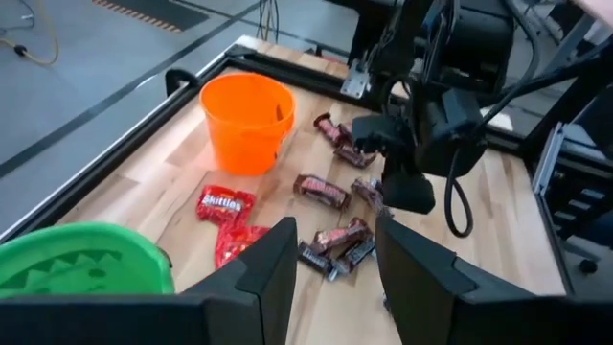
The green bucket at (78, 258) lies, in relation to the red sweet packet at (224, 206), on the left side of it in the image.
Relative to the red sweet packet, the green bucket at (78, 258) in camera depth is closer.
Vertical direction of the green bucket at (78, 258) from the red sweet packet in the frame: down
